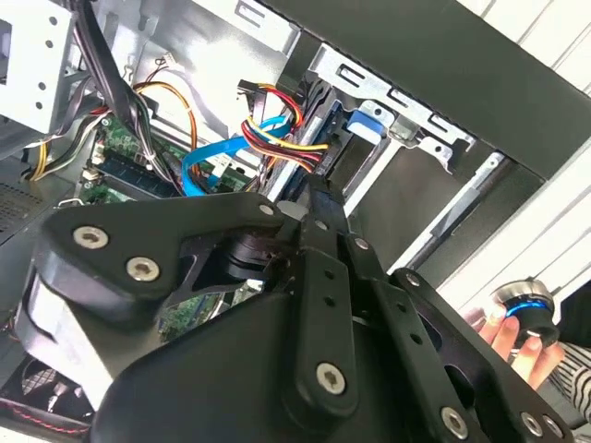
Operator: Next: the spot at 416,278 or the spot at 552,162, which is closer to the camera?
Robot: spot at 416,278
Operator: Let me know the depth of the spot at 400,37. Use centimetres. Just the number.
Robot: 14.1
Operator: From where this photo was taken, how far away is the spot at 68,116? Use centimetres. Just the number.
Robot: 24.9
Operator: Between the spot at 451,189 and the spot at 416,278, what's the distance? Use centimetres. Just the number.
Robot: 10.1
